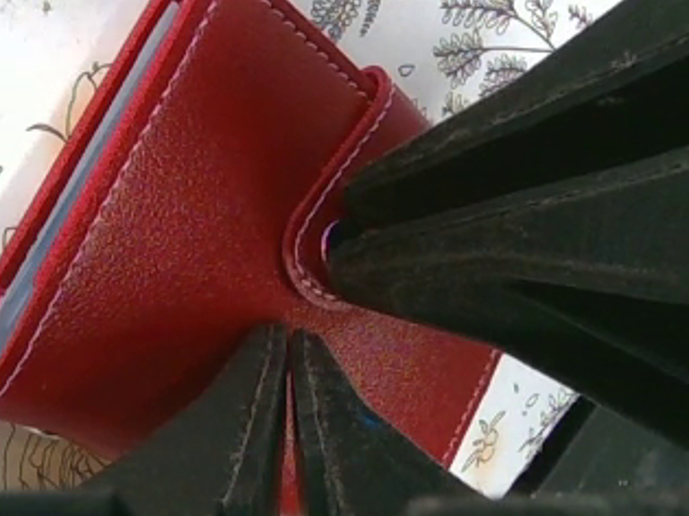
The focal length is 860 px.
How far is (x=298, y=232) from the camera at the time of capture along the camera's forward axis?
0.145m

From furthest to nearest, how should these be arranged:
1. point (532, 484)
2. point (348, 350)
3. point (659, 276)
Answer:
1. point (532, 484)
2. point (348, 350)
3. point (659, 276)

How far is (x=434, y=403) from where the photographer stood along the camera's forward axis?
182 millimetres

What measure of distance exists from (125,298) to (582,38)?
0.073 meters

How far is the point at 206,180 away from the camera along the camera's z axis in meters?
0.133

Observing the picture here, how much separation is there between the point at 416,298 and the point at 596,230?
4.0 centimetres

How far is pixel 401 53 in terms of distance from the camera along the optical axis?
0.174 metres

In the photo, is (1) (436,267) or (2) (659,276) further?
(1) (436,267)

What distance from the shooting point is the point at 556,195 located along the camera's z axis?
0.103 metres

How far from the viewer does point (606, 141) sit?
0.114 meters

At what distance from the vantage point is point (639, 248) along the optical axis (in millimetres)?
89

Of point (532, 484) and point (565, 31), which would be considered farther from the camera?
point (532, 484)

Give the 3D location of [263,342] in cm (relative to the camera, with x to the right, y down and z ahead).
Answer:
(-1.3, 1.3, 13.5)

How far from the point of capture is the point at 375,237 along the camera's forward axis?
134 mm

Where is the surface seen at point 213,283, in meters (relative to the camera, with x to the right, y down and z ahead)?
(-0.021, 0.004, 0.137)

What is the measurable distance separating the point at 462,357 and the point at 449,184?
2.37 inches

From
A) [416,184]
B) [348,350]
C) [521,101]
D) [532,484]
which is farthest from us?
[532,484]

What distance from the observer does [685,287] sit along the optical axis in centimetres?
8.4

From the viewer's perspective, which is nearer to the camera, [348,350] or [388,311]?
[388,311]

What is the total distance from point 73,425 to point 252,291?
0.118 ft

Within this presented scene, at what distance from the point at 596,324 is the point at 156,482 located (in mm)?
61

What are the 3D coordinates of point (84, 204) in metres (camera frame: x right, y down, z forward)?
(-0.037, -0.008, 0.120)

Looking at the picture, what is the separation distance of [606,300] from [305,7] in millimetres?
79
